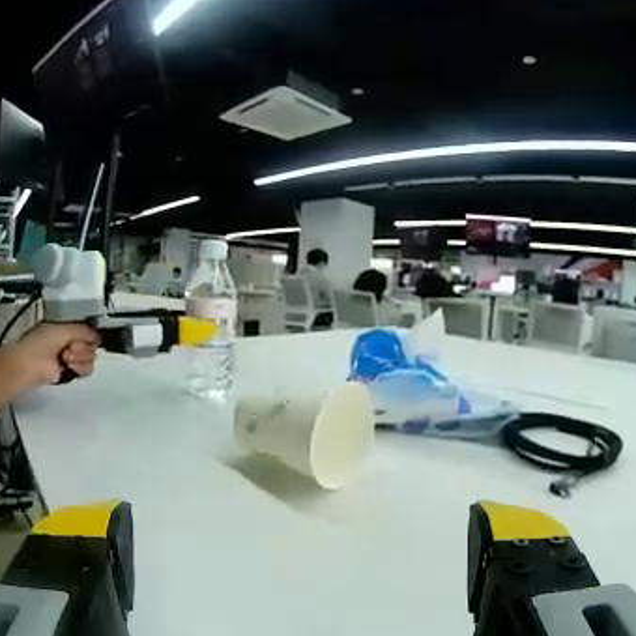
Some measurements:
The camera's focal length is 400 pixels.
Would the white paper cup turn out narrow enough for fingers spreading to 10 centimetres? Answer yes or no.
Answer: yes
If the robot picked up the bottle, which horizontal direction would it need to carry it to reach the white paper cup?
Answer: right
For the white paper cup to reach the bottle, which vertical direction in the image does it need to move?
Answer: up
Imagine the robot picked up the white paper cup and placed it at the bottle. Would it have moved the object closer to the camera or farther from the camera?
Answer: farther
